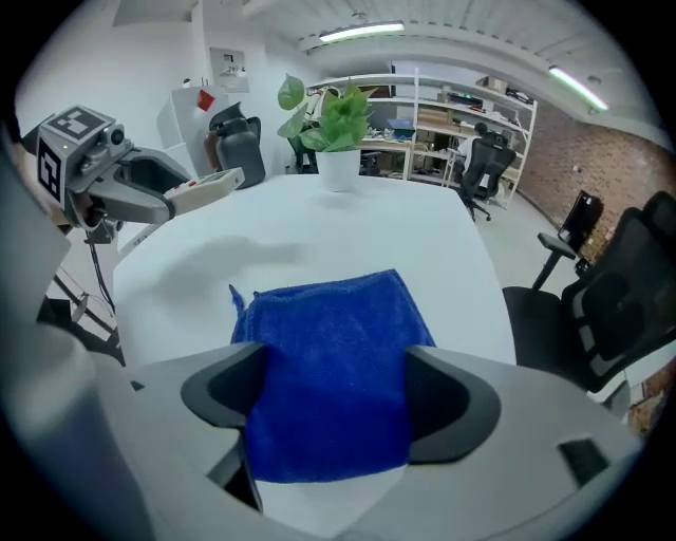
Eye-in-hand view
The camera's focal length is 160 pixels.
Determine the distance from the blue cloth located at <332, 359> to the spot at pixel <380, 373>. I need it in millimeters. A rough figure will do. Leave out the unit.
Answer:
36
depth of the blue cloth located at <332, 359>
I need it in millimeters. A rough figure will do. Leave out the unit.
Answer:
103
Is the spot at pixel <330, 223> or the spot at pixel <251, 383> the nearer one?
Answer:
spot at pixel <251, 383>
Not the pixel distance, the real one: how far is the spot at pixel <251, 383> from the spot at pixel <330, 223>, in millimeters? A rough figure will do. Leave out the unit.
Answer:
214
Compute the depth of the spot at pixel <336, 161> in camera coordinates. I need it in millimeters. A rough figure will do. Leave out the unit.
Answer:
275
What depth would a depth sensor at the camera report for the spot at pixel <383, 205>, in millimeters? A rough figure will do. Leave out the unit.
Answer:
273
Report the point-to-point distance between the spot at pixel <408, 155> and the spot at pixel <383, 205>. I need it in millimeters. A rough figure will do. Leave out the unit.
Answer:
1898
